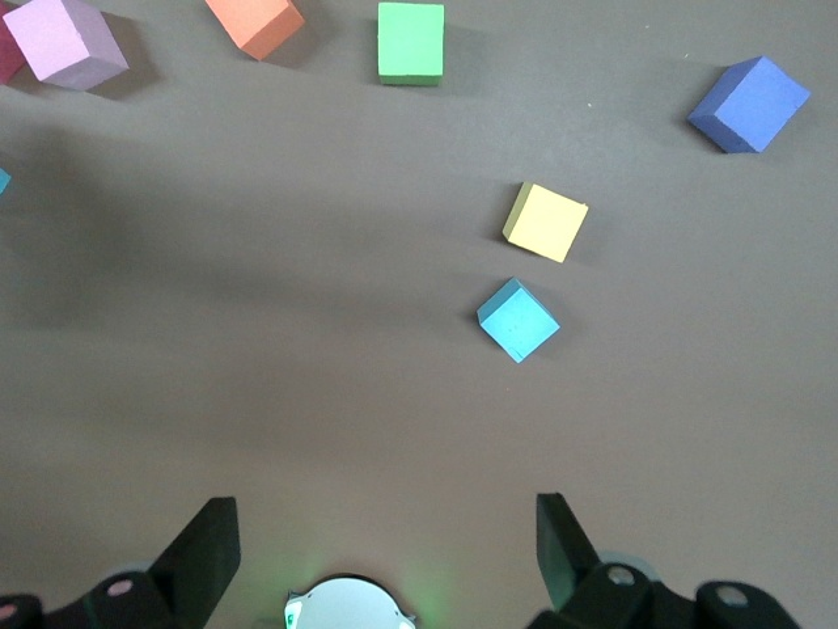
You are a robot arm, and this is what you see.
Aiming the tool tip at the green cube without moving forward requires 0.2 inches to the right and 11.2 inches up.
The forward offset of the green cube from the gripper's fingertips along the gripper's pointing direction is 12.9 inches.
